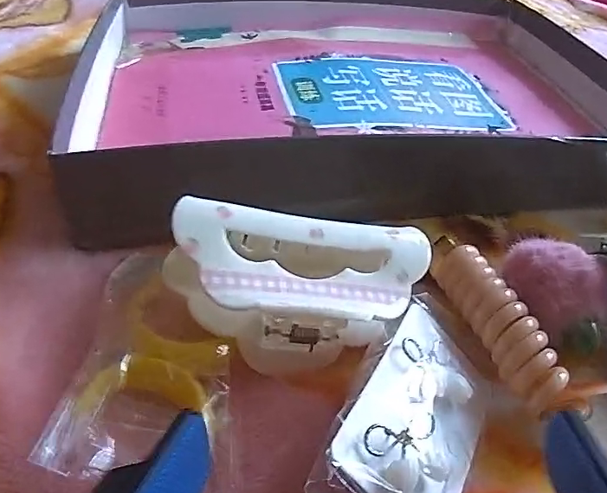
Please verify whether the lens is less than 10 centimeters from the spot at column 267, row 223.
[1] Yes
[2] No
2
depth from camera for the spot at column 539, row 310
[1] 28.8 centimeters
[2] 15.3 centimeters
2
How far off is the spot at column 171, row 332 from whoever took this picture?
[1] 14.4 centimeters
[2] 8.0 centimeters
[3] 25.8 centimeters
1
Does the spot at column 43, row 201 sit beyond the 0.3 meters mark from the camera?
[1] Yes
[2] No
2
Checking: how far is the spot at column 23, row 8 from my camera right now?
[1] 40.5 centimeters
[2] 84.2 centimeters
1
